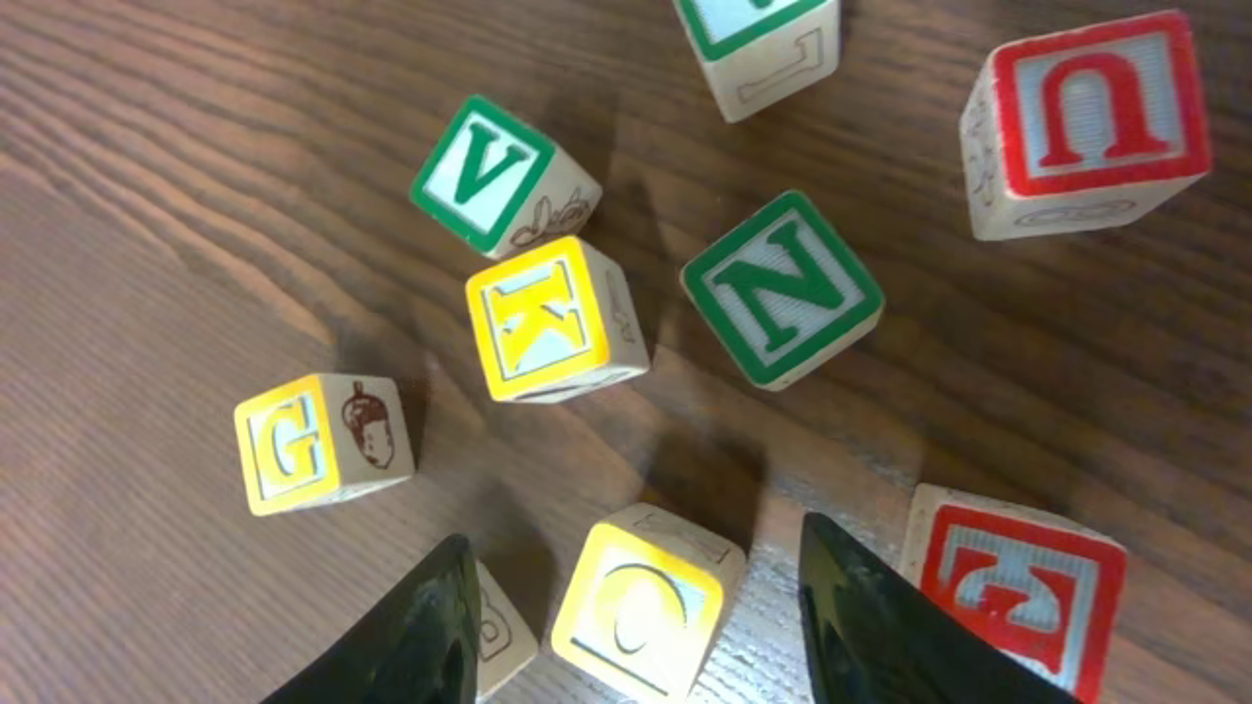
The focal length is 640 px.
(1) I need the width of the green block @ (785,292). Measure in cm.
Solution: 3.0 cm
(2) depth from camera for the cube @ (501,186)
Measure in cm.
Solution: 14.6 cm
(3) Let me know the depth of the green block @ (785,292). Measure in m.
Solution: 0.123 m
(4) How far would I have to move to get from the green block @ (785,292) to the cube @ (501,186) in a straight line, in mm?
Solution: 69 mm
